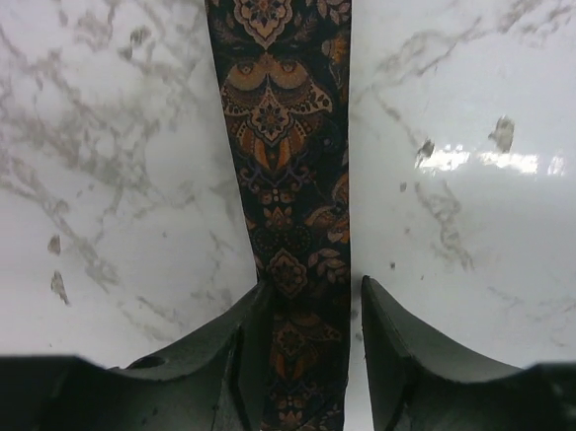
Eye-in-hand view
The along-axis distance from the fingertips to the fabric at (280,49) works out to 3.2 centimetres.
Seen from the wrist camera, the fabric at (280,49) is offset from the fingertips by 1.0 centimetres to the left.
